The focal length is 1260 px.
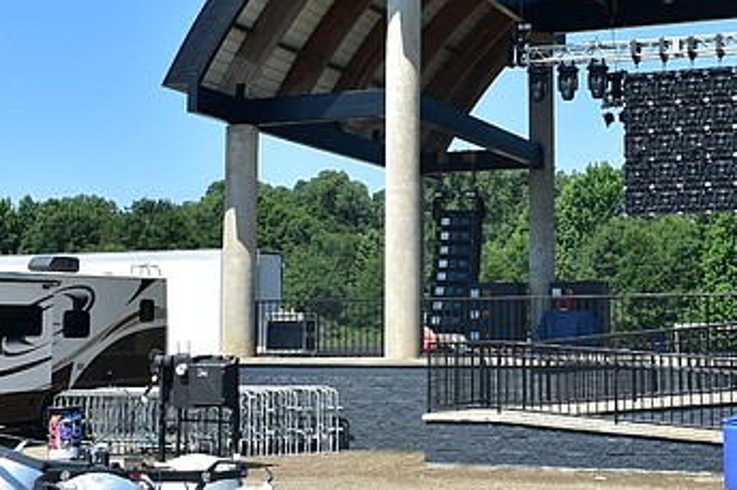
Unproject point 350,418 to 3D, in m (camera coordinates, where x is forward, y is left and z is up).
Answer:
(20.28, 0.26, -2.75)

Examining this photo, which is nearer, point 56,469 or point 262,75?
point 56,469

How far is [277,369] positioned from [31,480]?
591 inches

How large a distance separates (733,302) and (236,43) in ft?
125

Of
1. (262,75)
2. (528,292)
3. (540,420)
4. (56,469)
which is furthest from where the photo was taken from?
(528,292)

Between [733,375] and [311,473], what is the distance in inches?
245

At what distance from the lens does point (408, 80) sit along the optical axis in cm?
2106

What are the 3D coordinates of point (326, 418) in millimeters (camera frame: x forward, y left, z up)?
(20357, 637, -2751)

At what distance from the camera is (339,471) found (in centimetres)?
1751

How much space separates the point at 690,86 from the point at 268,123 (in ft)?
27.1

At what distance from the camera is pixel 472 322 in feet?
84.1

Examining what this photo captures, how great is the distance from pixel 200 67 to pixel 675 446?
10.8m

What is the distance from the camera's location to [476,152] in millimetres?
28199

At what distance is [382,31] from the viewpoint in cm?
2575

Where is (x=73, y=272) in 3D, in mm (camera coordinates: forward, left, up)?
(24023, 5385, -495)

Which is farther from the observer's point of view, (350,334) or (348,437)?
(350,334)

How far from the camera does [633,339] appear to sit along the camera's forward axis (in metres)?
23.3

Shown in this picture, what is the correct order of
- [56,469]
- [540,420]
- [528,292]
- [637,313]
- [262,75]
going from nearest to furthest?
[56,469] → [540,420] → [262,75] → [528,292] → [637,313]

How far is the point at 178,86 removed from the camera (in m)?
22.5

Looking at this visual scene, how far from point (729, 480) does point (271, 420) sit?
26.4 feet

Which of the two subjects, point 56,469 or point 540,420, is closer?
point 56,469

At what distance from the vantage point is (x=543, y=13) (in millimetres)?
25950

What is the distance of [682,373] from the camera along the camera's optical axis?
18773mm
